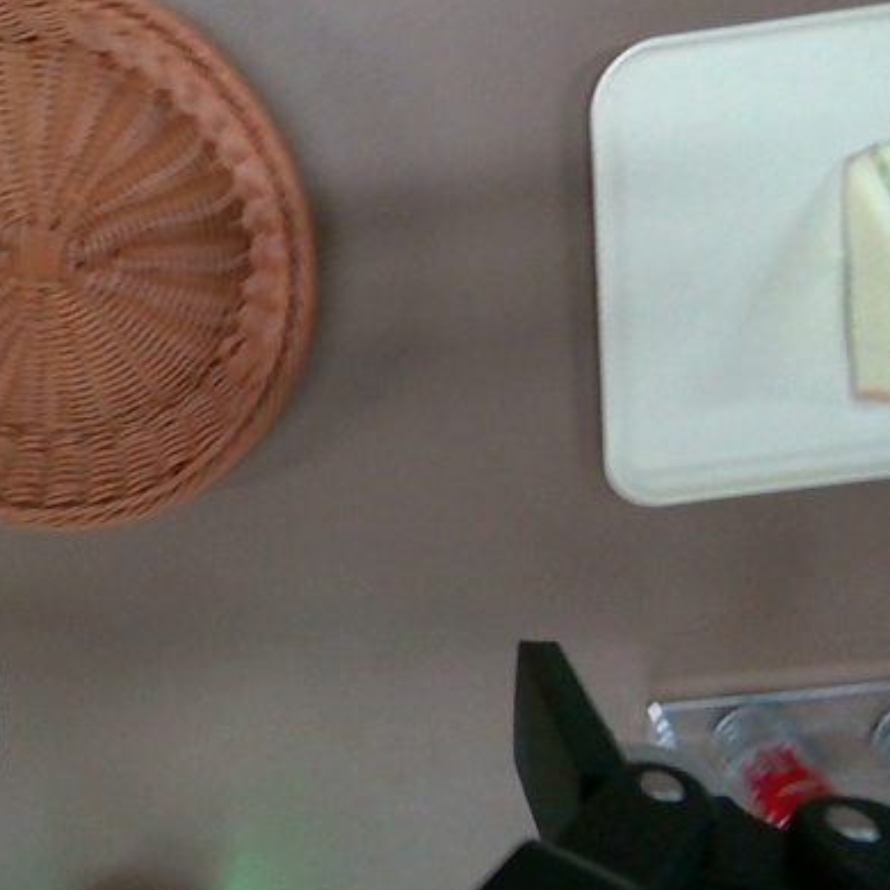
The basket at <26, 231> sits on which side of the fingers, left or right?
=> I'm going with left.
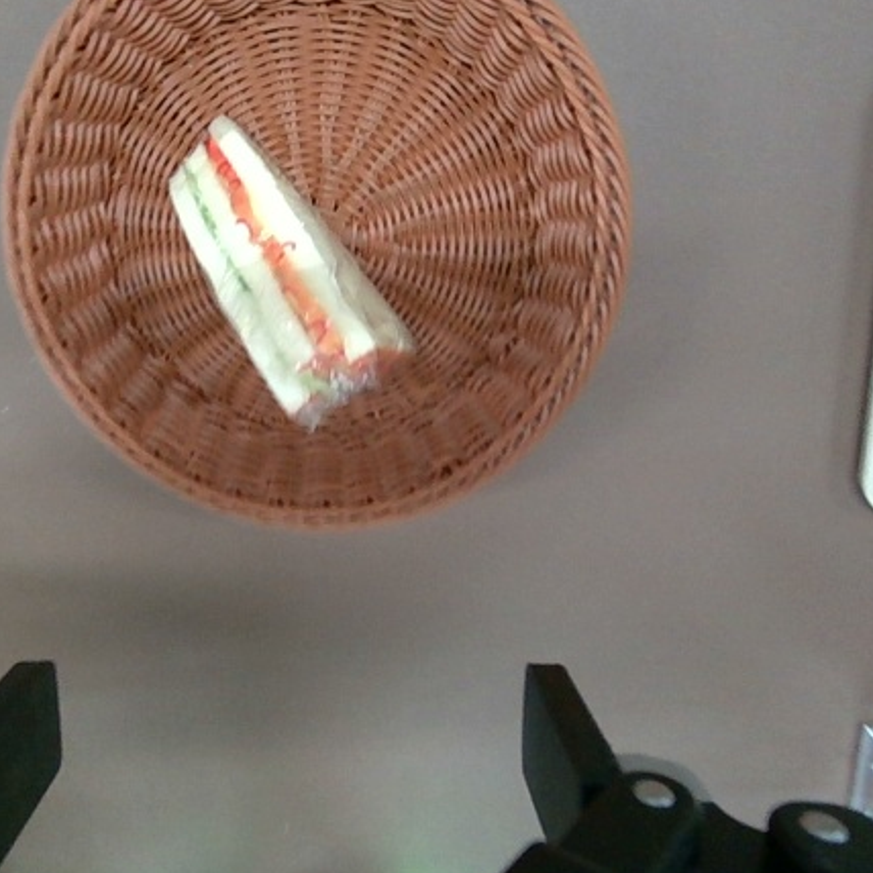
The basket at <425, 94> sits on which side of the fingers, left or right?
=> I'm going with right.
